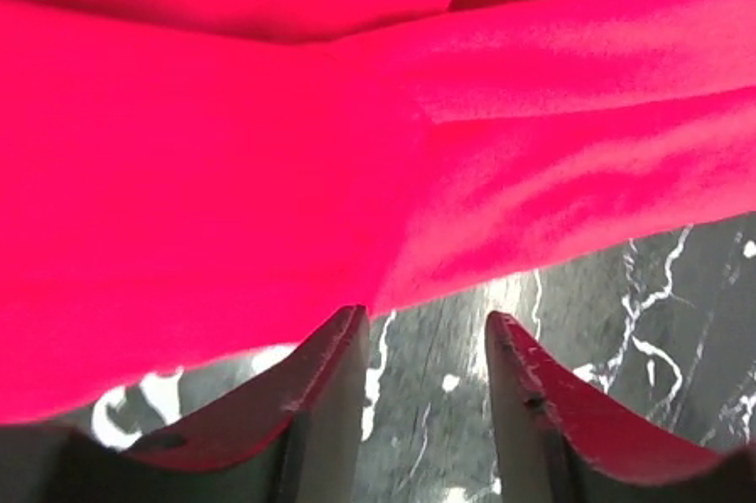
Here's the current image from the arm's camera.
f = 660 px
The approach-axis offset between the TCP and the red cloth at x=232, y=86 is 0.054 metres.
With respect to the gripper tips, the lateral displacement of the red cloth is 0.049 metres left.
